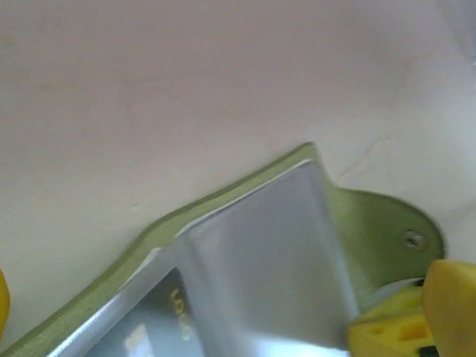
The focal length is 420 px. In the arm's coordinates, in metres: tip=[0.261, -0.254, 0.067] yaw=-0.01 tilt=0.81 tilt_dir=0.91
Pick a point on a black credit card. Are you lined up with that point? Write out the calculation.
Black credit card: at (153, 345)
Going straight down, the gripper lands at: (133, 259)
Gap right in the image ≈ 0.008 m
Gap up in the image ≈ -0.028 m
Image right, in the arm's axes = (cos(yaw), sin(yaw)) = (cos(-0.01), sin(-0.01)) = (1.000, -0.010)
Image up, in the arm's axes = (-sin(yaw), cos(yaw)) = (0.010, 1.000)
Move = gap right × image right + gap up × image up = 0.008 × (1.000, -0.010) + (-0.028) × (0.010, 1.000) = (0.008, -0.028) m
Target = tip + move = (0.261, -0.254) + (0.008, -0.028) = (0.269, -0.282) m
Distance to move = √(0.008² + (-0.028)²) = 0.029 m
Lined up (within 0.02 m)? 0.029 ≥ 0.02, so no
